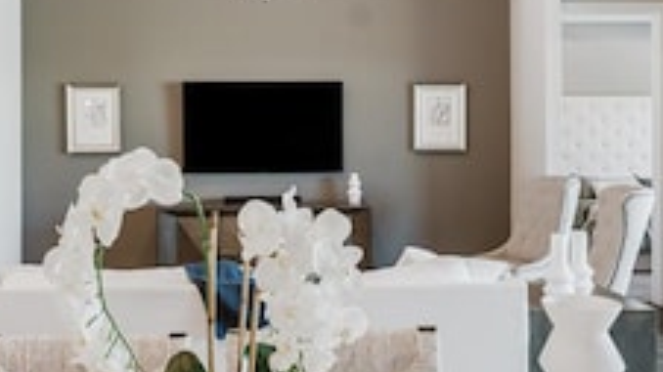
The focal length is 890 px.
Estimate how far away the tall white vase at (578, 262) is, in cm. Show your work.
Edge pixels: (579, 229), (580, 294)
Actual size ≈ 23.3 cm
Size in the image = √((580 − 579)² + (294 − 229)²) = 65 px
Distance = focal length × actual size ÷ size in the image = 890 × 23.3 ÷ 65 = 319.0 cm
